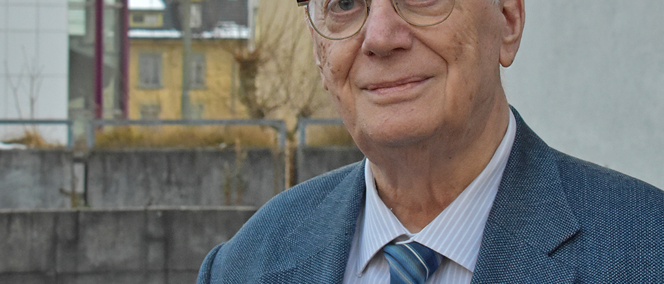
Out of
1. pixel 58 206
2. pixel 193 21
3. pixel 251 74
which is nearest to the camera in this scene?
pixel 58 206

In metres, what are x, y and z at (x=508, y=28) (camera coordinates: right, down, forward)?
(0.34, -0.22, 2.02)

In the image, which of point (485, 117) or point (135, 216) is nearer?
point (485, 117)

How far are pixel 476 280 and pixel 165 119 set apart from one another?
1232cm

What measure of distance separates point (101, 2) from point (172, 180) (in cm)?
1051

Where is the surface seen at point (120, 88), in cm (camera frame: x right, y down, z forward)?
(-469, -119, 2354)

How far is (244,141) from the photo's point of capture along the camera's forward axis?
13.4 meters

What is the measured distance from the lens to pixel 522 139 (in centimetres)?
201

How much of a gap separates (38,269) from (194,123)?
542 centimetres

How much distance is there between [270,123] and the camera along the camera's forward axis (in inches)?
517

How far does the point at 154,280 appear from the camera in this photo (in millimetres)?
8853

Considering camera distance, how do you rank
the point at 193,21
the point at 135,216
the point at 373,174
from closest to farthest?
the point at 373,174 → the point at 135,216 → the point at 193,21

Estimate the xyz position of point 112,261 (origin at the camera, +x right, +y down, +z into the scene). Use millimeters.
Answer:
(-1798, 979, 8761)

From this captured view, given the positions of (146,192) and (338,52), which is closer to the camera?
(338,52)

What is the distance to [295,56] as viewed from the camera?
20320 millimetres

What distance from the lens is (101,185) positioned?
497 inches

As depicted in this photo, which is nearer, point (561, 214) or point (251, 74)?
point (561, 214)

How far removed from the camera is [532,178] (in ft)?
6.33

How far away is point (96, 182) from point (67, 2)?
9.52 meters

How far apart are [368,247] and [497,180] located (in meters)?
0.28

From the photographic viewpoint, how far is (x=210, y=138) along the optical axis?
551 inches

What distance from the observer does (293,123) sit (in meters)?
17.0

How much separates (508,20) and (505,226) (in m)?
0.41
